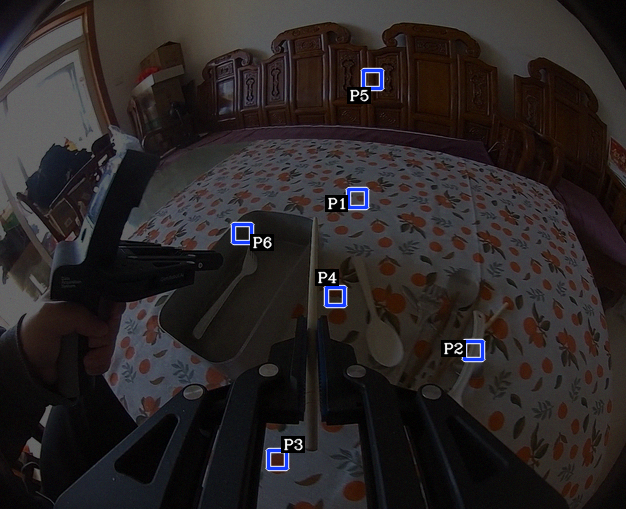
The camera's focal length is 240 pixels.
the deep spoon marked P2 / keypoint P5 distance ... 133.2 centimeters
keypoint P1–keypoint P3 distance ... 40.8 centimeters
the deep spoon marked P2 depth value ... 18.5 centimeters
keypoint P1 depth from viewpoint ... 42.1 centimeters
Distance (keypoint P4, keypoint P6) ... 16.0 centimeters
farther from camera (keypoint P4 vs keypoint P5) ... keypoint P5
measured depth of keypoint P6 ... 33.5 centimeters
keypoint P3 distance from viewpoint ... 16.2 centimeters
